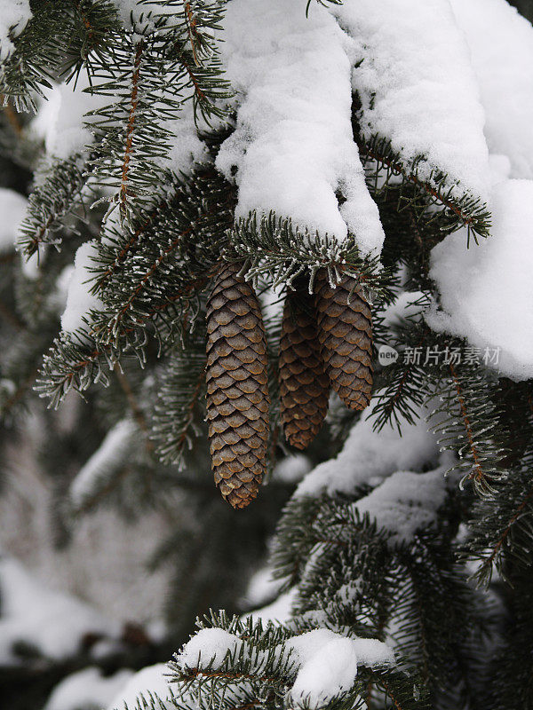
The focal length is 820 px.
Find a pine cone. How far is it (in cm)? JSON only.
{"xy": [236, 388], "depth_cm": 43.5}
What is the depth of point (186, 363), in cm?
55.9
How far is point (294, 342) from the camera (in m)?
0.470
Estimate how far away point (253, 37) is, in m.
0.467
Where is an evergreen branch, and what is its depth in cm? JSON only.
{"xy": [130, 127], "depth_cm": 41.6}
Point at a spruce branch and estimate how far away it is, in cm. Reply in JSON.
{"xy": [423, 189], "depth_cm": 45.2}
